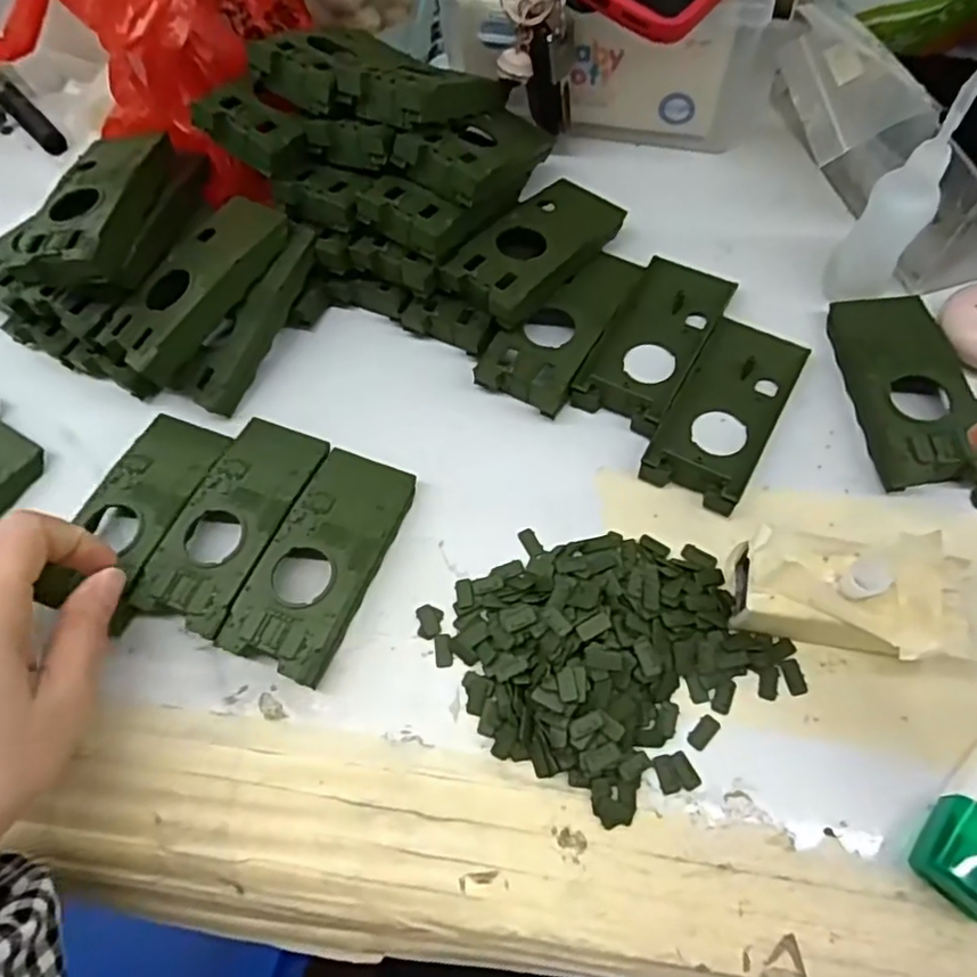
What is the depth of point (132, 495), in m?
0.318
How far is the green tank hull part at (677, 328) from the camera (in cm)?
35.0
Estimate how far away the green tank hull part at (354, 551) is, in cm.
30.9
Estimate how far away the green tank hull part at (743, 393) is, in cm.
33.0
